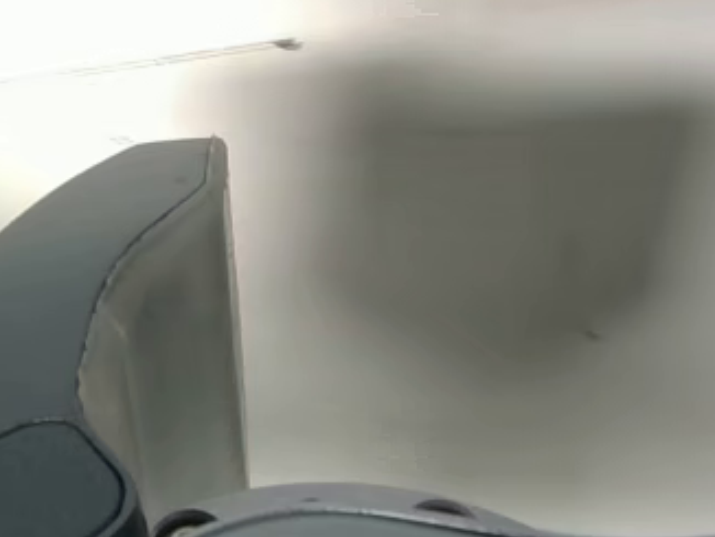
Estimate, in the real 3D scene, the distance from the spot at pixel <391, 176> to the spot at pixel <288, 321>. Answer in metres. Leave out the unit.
0.060
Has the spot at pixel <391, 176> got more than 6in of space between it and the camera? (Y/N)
Y
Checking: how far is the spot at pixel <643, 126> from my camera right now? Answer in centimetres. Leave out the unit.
21.8
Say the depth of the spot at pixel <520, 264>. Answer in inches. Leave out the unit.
9.7
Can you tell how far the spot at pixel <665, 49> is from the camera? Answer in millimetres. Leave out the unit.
206
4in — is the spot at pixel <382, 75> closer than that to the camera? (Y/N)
N
